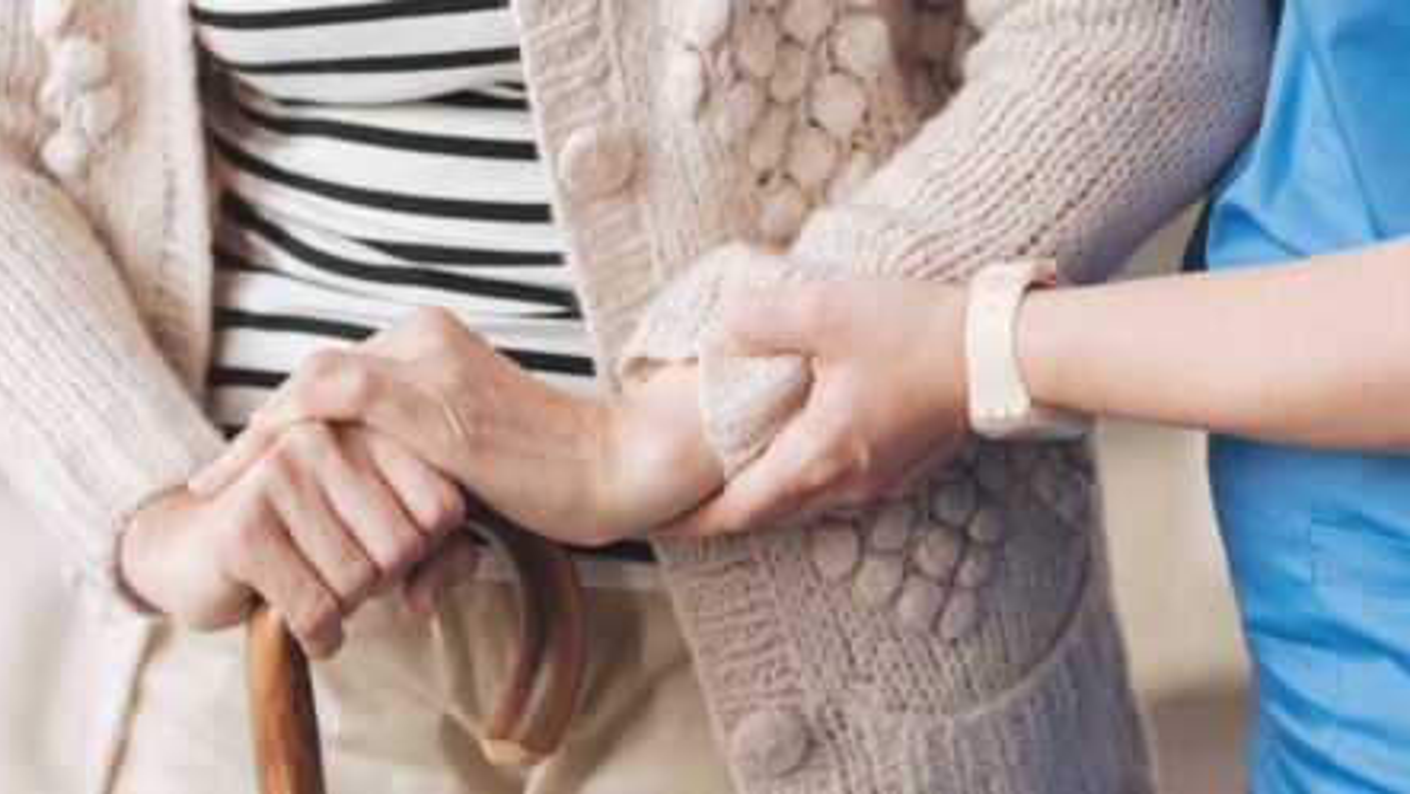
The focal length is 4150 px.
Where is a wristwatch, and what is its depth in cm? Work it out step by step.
Position in the image: (1000, 361)
Endpoints: (990, 266), (1022, 438)
Size in the image = √((1022 − 990)² + (438 − 266)²) = 175 px
True size ≈ 5.8 cm
Depth = focal length × true size ÷ size in the image = 4150 × 5.8 ÷ 175 = 137.5 cm
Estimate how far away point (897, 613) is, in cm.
151.5
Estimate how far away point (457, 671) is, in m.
1.571
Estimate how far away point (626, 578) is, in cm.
154.9
